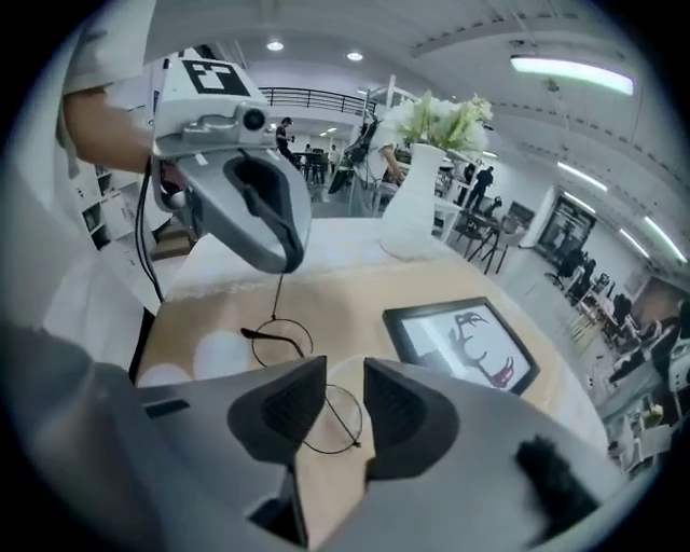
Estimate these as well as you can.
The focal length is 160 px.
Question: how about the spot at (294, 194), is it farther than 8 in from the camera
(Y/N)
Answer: N

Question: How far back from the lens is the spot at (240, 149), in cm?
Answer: 9.3 cm

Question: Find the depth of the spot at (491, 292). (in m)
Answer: 0.269 m

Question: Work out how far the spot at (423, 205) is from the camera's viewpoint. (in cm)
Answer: 25.9 cm

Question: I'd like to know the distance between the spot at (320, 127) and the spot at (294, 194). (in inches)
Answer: 201.8 in

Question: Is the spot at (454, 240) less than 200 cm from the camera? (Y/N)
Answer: N

